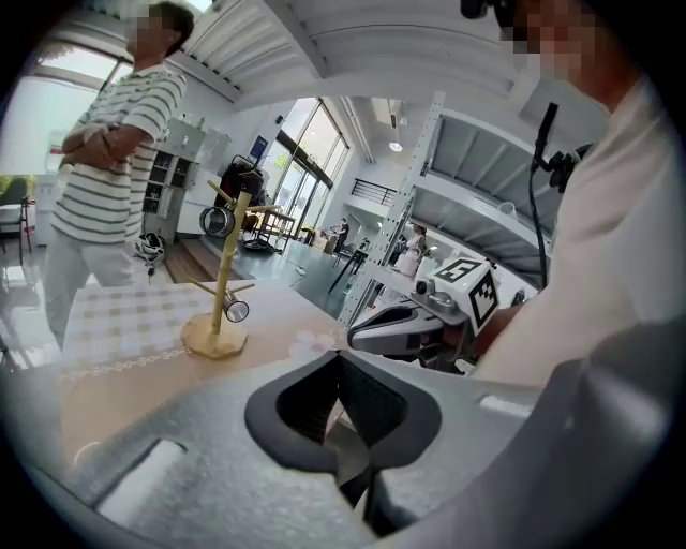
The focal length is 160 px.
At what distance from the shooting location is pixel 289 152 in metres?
3.77

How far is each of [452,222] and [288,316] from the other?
99.5 centimetres

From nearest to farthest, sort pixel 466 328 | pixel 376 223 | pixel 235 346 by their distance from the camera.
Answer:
pixel 466 328 → pixel 235 346 → pixel 376 223

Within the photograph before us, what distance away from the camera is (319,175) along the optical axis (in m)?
5.16

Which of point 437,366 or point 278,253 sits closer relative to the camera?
point 437,366

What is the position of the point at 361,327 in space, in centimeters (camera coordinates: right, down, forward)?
(2.5, 6.4, 17.6)

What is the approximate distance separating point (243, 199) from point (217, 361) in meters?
0.34

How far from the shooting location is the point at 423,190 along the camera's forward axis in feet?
2.01

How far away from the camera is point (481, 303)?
0.15m

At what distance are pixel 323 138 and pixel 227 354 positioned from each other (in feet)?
20.39

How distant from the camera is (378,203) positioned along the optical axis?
617.5 centimetres

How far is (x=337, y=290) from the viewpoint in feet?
8.56

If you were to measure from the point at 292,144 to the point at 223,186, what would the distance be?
2.40 meters

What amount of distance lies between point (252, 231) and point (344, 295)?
259.1 centimetres

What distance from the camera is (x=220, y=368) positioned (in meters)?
0.26

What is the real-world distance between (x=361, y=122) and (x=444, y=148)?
5530mm

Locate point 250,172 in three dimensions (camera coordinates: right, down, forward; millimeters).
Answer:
(-1604, -1783, 2418)

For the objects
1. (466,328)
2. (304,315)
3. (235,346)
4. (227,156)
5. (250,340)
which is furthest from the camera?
(227,156)

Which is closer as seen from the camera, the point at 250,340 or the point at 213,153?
the point at 250,340

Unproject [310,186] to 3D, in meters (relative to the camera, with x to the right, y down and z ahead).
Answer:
(-1.006, -2.916, 5.103)

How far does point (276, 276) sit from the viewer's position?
211.0 cm

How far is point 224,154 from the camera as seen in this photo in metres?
2.05

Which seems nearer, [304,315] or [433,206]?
[304,315]
